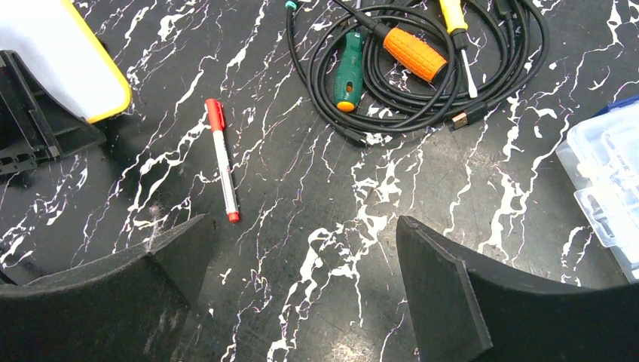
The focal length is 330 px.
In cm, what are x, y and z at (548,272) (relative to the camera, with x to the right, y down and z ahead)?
(18.0, 7.0, 25.5)

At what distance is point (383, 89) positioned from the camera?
322mm

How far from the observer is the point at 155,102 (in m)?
0.39

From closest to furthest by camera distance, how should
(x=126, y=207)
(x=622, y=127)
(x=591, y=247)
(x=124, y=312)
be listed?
(x=124, y=312)
(x=622, y=127)
(x=591, y=247)
(x=126, y=207)

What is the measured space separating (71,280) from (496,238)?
0.28 meters

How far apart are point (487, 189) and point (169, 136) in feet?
1.10

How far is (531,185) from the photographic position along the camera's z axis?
0.28 m

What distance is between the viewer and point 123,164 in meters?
0.38

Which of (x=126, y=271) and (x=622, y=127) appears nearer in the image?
(x=126, y=271)

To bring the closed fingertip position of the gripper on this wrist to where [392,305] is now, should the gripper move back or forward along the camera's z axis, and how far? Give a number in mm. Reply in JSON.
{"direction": "forward", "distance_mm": 125}

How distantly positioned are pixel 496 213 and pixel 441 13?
0.21m

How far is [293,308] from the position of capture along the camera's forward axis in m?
0.29

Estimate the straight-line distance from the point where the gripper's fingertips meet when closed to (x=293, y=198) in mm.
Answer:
170

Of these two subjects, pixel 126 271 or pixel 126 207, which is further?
pixel 126 207

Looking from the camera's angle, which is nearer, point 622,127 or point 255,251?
point 622,127

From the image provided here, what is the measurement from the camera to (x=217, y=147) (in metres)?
0.34

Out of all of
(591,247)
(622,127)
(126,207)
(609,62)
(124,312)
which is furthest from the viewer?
(126,207)

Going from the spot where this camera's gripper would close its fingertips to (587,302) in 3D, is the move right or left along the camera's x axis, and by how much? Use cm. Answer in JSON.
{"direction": "right", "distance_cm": 4.6}

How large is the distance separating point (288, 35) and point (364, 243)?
243 mm

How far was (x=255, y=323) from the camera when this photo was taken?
29.5 cm

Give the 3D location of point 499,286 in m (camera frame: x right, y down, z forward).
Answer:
(0.036, 0.021, 0.065)

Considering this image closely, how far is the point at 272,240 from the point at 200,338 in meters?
0.11

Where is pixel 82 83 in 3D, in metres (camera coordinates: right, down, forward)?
(-0.253, -0.107, 0.343)

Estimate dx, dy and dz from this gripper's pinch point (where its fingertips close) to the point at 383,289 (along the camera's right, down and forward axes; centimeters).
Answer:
(6.2, 7.2, 12.9)

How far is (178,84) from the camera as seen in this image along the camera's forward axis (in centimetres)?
39.0

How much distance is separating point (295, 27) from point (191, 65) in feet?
0.44

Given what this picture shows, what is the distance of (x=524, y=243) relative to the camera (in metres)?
0.26
